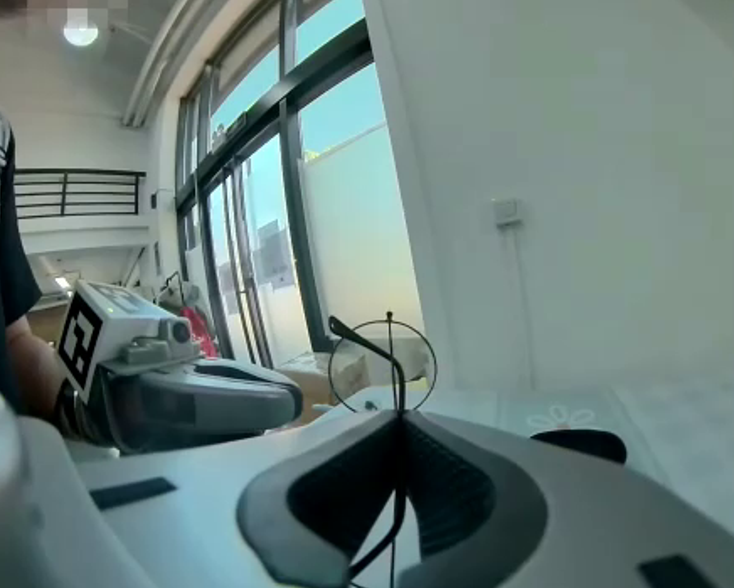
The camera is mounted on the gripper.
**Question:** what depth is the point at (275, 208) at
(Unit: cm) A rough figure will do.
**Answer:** Approx. 188 cm

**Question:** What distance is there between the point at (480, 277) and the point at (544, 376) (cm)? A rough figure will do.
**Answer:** Approx. 41 cm

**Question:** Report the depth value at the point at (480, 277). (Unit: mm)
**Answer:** Approx. 796 mm

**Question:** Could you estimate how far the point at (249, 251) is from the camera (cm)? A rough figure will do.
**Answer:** Approx. 215 cm

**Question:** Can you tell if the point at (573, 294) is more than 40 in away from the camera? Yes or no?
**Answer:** No

